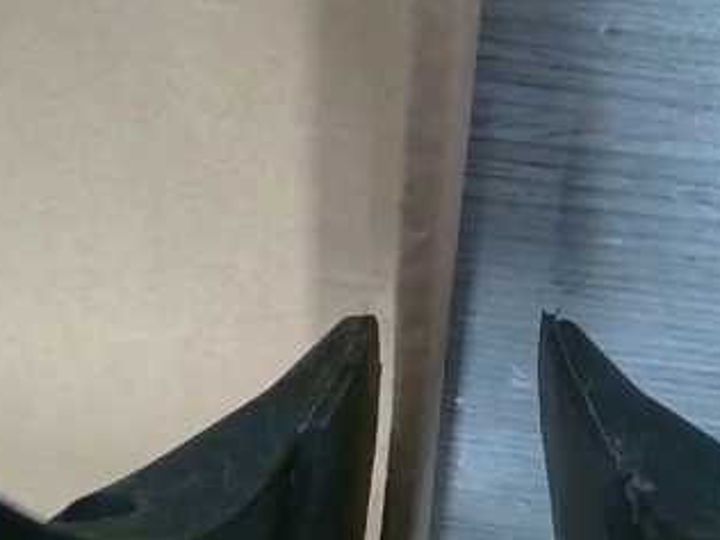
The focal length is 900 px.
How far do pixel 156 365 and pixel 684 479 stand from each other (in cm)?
12.9

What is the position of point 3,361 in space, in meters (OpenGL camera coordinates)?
(-0.073, -0.018, -0.194)

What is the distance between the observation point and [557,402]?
0.114 metres

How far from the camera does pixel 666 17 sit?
133 millimetres

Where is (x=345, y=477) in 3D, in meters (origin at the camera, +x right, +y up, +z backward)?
(-0.001, -0.023, -0.104)

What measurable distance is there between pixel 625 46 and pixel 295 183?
0.062m

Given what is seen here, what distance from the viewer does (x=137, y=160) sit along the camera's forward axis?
6.48 inches

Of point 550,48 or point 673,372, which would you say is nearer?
point 550,48

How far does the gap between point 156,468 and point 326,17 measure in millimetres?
82

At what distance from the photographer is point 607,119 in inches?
5.61

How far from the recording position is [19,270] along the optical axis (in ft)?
0.597

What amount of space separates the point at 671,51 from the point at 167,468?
97 mm

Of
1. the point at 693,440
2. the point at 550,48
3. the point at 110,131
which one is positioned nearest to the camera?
the point at 693,440

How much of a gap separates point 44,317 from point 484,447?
9.1 centimetres

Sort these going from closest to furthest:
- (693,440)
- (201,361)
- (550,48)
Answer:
1. (693,440)
2. (550,48)
3. (201,361)

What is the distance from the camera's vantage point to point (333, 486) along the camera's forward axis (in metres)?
0.096

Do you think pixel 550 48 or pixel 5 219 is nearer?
pixel 550 48

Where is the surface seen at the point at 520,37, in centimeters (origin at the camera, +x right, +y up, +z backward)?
(2.6, 3.7, -13.9)

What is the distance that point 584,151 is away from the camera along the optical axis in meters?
0.146

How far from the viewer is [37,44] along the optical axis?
0.517 feet

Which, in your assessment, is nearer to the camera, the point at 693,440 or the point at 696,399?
the point at 693,440

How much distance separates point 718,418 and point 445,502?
5.9cm

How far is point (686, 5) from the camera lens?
0.131 m
